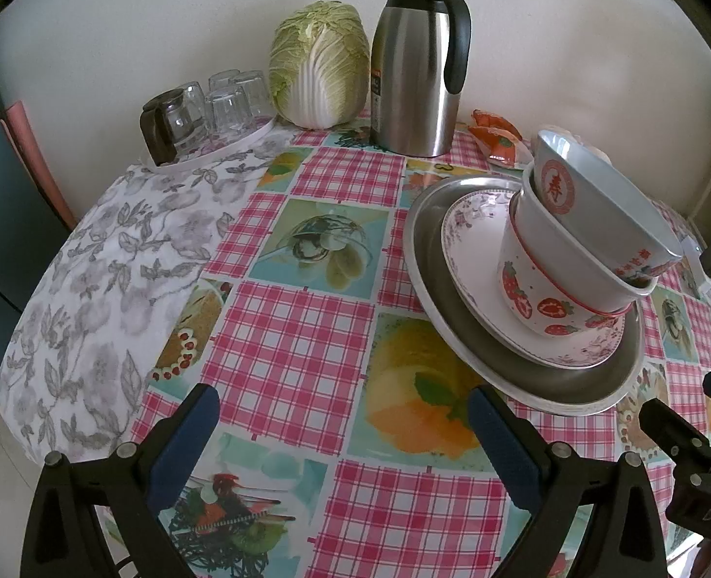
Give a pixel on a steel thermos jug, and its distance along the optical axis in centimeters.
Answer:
[416,64], 28.5 centimeters

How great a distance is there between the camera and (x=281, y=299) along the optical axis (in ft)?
0.820

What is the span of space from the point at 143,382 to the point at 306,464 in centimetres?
15.7

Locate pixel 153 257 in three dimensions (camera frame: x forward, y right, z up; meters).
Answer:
(0.282, -0.227, 0.039)

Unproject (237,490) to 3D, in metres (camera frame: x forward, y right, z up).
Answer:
(0.158, -0.079, -0.137)

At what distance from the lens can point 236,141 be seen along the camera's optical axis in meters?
0.396

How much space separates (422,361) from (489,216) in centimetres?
14.8

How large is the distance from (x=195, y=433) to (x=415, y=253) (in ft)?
0.543

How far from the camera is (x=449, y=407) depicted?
0.648 ft

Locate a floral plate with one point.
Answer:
(469, 238)

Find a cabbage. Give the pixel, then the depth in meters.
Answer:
[318, 64], 0.312 meters

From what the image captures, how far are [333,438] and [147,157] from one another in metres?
0.577

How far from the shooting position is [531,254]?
0.148m

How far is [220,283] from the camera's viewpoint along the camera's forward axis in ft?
0.853

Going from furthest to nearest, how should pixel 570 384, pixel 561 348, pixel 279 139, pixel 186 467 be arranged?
pixel 279 139 > pixel 561 348 > pixel 570 384 > pixel 186 467

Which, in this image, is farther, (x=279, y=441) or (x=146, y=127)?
(x=146, y=127)

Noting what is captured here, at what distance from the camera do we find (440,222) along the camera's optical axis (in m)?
0.223

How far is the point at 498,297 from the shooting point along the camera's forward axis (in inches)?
8.43

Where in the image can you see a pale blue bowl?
(600, 209)

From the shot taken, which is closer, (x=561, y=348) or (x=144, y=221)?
(x=561, y=348)

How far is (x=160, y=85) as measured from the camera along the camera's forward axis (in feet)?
1.585

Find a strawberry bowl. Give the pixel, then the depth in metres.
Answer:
(532,287), 0.157 metres

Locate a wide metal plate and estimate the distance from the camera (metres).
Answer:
[444, 303], 0.176 metres
